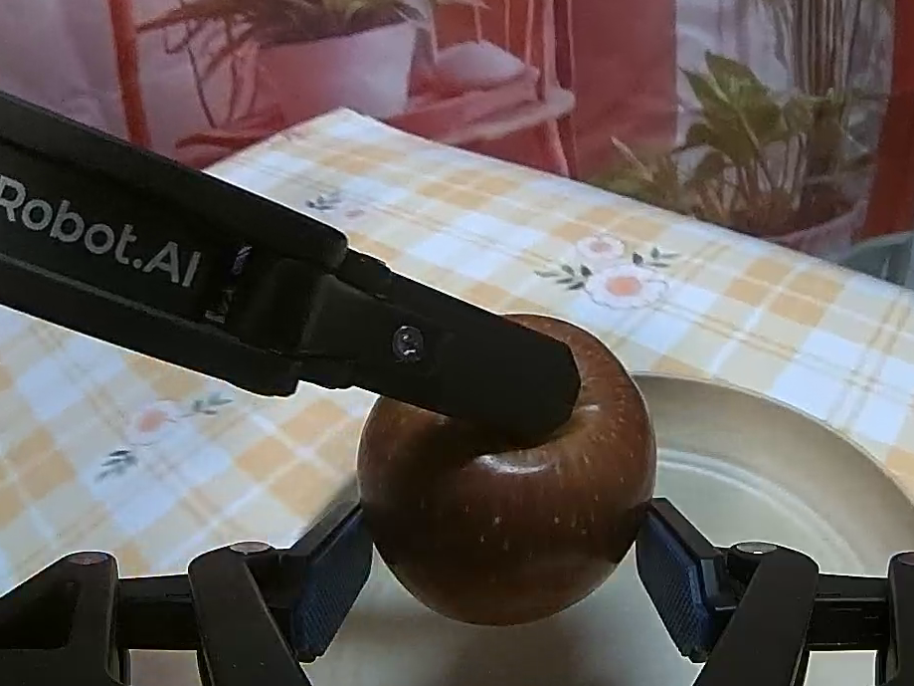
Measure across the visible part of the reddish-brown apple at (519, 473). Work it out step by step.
Real size: about 5.5 cm
Edge pixels: (383, 560), (642, 397)
Size in pixels = sqrt((642 - 383)^2 + (560 - 397)^2) = 306 px
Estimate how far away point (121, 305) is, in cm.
6.6
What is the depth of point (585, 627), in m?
0.21
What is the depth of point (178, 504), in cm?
26.9
